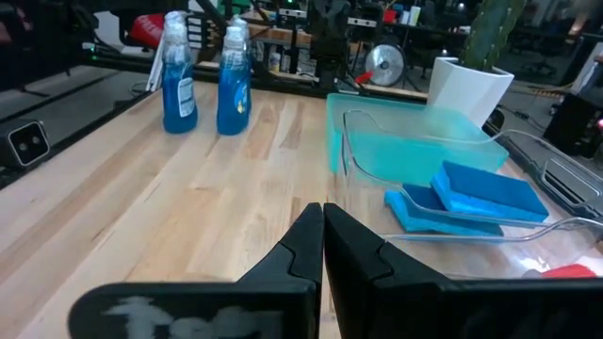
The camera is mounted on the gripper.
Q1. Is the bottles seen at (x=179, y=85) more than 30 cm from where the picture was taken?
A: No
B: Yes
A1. B

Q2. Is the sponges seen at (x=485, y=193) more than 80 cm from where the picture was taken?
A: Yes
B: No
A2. B

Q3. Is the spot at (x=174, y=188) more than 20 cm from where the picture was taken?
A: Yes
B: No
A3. A

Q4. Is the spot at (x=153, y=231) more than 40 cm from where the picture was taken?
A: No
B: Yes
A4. A

